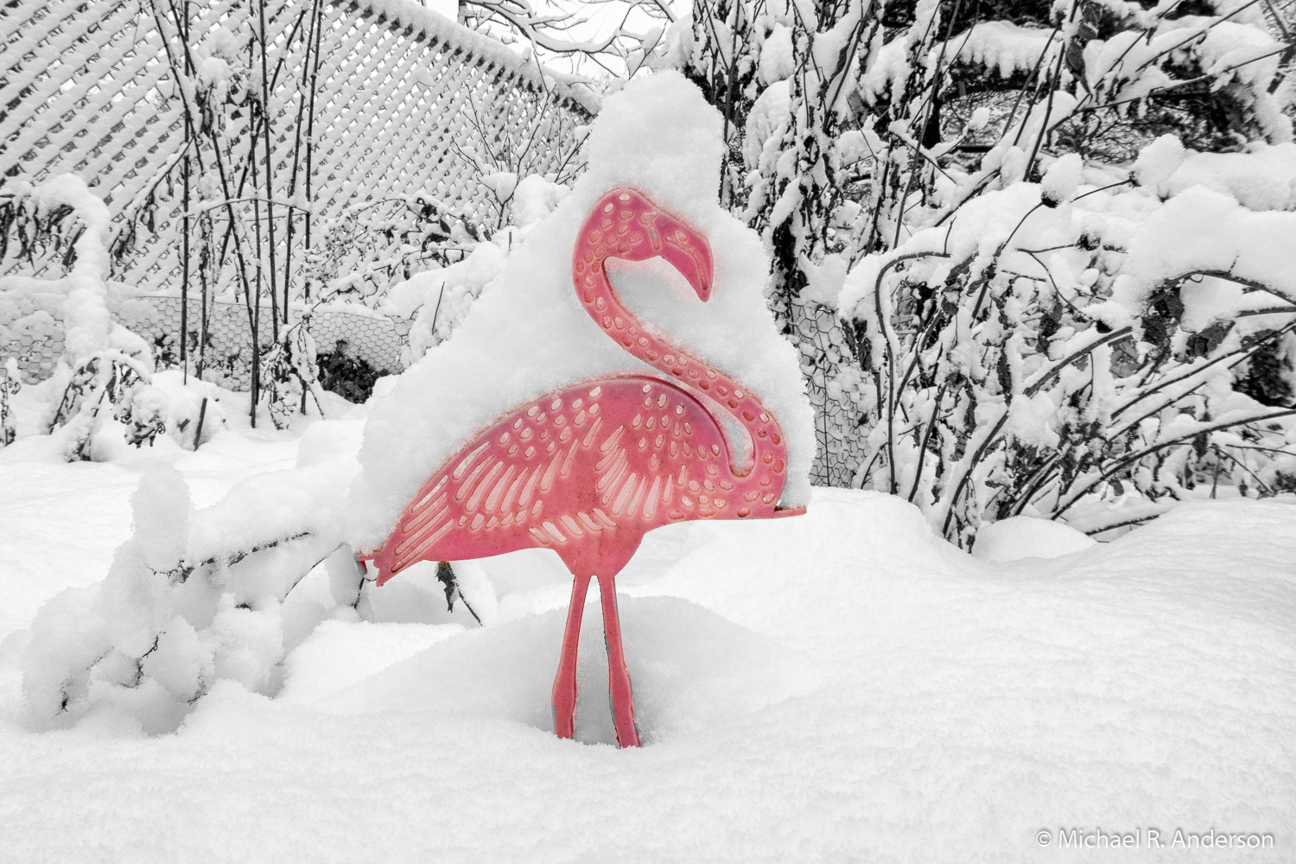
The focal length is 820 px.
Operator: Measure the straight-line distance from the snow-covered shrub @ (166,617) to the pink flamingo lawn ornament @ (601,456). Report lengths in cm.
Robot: 60.0 centimeters
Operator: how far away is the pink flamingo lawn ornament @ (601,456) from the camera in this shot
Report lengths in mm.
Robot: 1031 millimeters
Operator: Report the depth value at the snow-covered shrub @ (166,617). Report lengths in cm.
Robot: 105.3 centimeters
